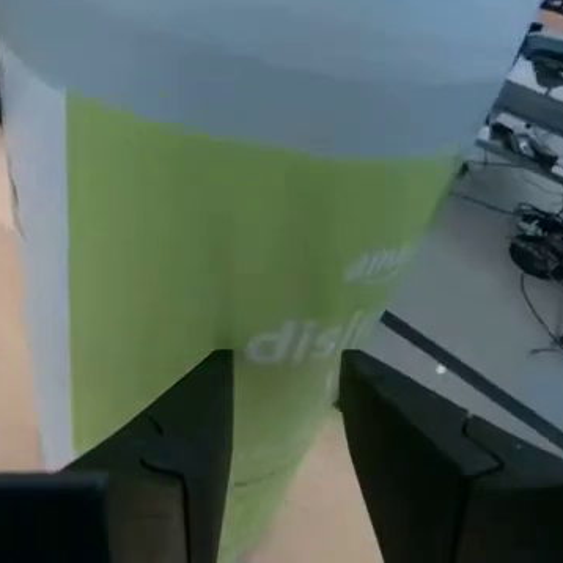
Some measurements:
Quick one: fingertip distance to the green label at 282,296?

19 mm

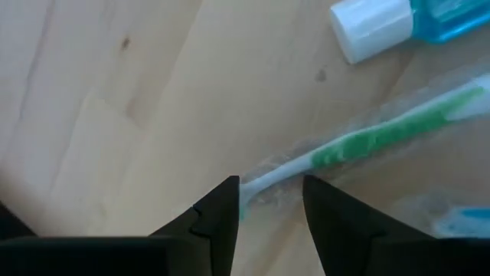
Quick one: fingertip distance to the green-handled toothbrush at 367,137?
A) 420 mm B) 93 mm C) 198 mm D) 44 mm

D

